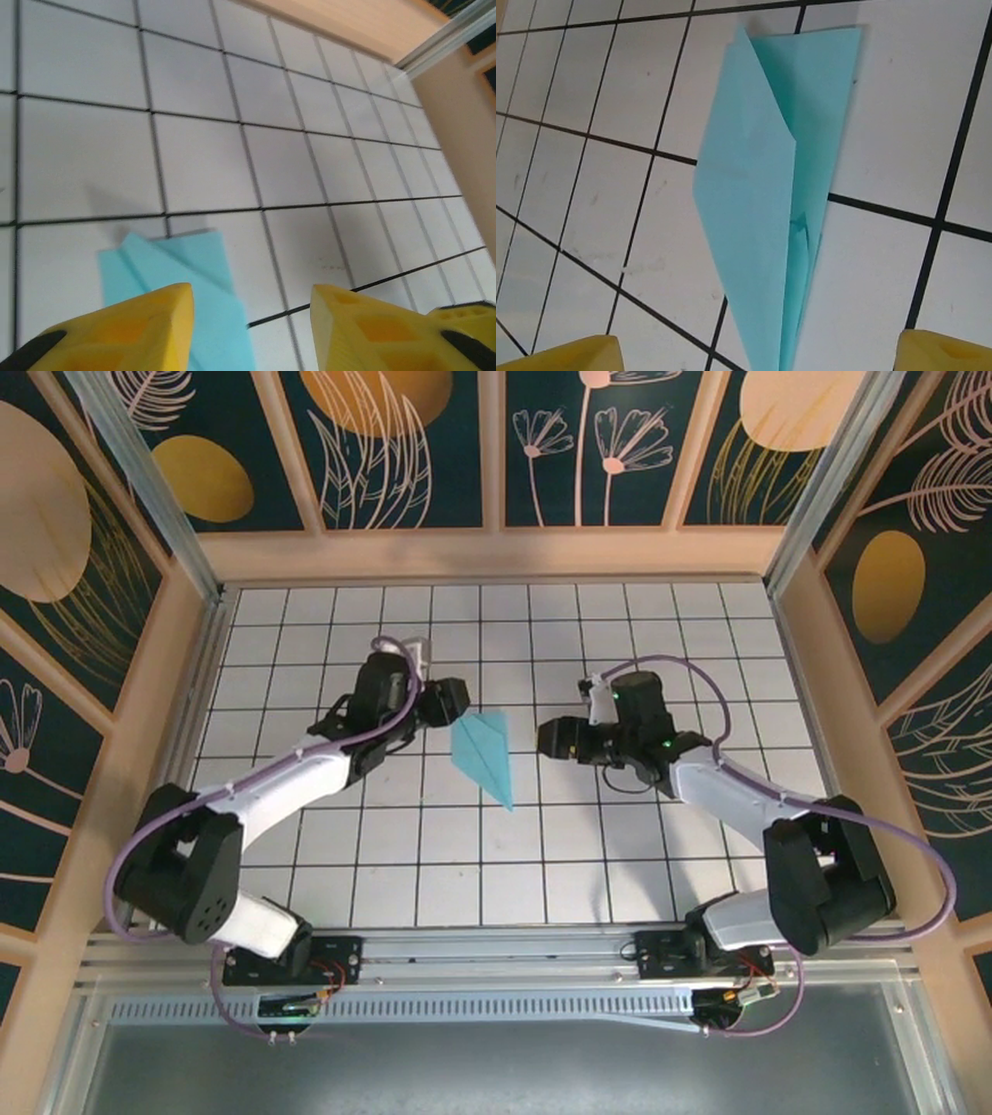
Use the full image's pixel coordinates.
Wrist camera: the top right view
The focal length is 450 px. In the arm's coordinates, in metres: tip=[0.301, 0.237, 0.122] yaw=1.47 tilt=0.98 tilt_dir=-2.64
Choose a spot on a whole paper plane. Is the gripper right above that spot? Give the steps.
Whole paper plane: pixel (770, 222)
Spot straight below the gripper: (940, 340)
Error right in the image ≈ -0.079 m
Error up in the image ≈ 0.058 m
Image right, in the arm's axes = (cos(yaw), sin(yaw)) = (cos(1.47), sin(1.47)) = (0.101, 0.995)
Image up, in the arm's axes = (-sin(yaw), cos(yaw)) = (-0.995, 0.101)
Move = error right × image right + error up × image up = -0.079 × (0.101, 0.995) + 0.058 × (-0.995, 0.101) = (-0.066, -0.073) m
Target = tip + move = (0.301, 0.237) + (-0.066, -0.073) = (0.235, 0.164) m
Distance to move = √((-0.066)² + (-0.073)²) = 0.098 m
Lined up (within 0.02 m)? 0.098 ≥ 0.02, so no
